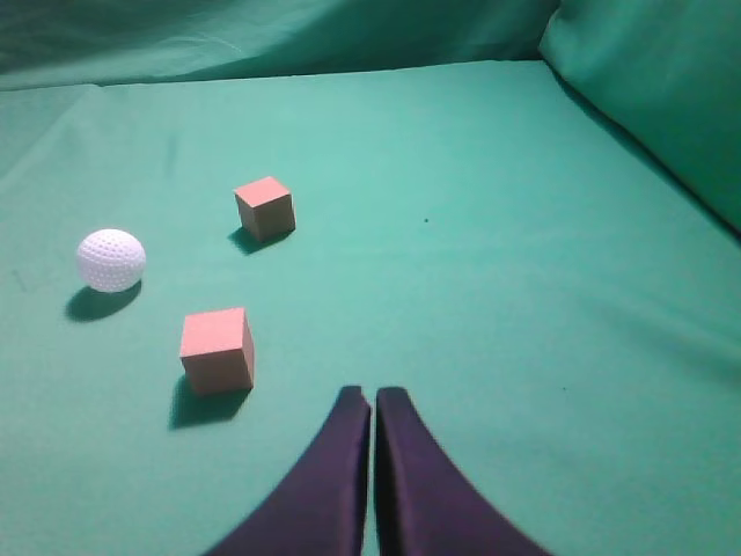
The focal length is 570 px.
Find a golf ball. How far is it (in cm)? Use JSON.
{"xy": [111, 258], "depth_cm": 35.1}
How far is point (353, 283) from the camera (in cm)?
36.4
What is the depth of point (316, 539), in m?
0.065
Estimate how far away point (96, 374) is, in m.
0.315
